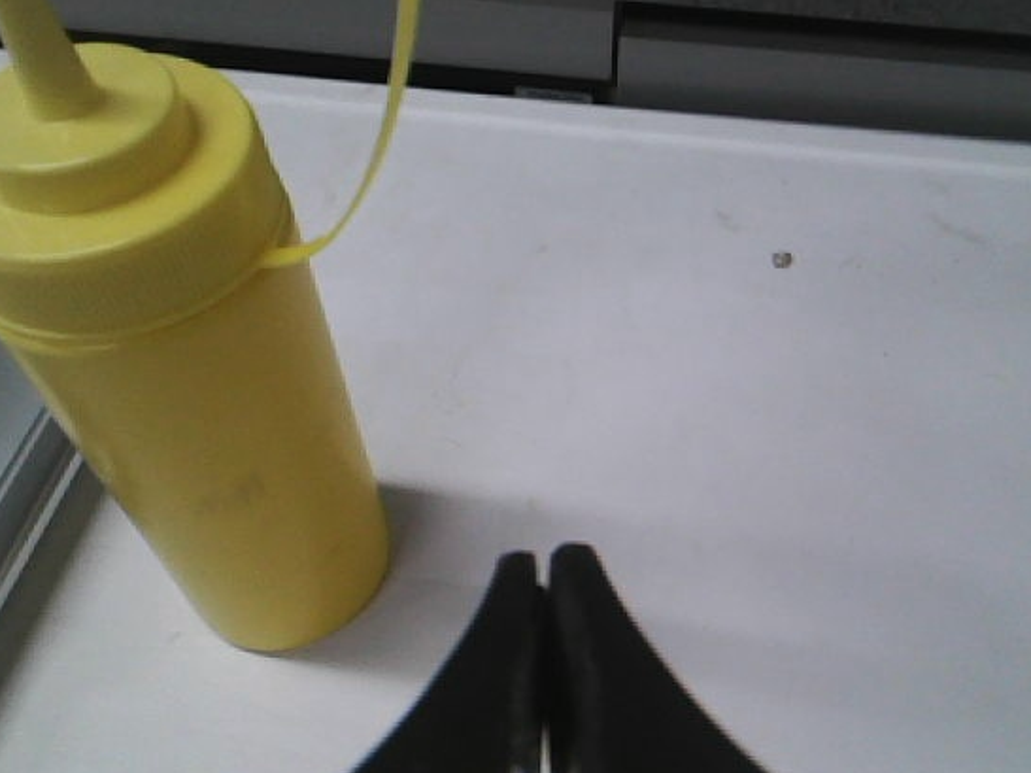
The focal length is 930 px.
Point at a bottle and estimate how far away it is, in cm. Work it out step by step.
Position in the image: (121, 208)
Endpoints: (29, 374), (282, 189)
Span in pixels = sqrt((282 - 29)**2 + (374 - 189)**2) = 313 px
Actual span ~ 5.9 cm
Depth = focal length * actual span / span in pixels = 930 * 5.9 / 313 = 17.5 cm
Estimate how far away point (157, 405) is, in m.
0.184
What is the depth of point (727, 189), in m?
0.411
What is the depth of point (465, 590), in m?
0.292
